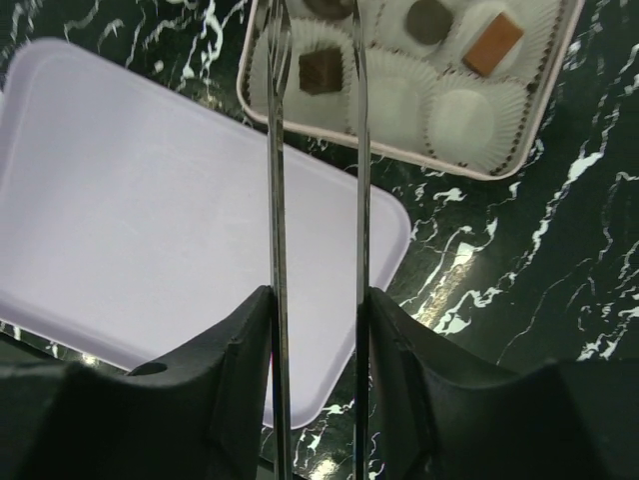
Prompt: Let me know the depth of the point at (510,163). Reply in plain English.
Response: Looking through the camera, the point at (510,163) is about 25.2 centimetres away.

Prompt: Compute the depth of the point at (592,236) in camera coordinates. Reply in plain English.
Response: Seen from the camera, the point at (592,236) lies at a depth of 30.9 centimetres.

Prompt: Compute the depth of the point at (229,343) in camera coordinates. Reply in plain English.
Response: Judging by eye, the point at (229,343) is 9.1 centimetres from the camera.

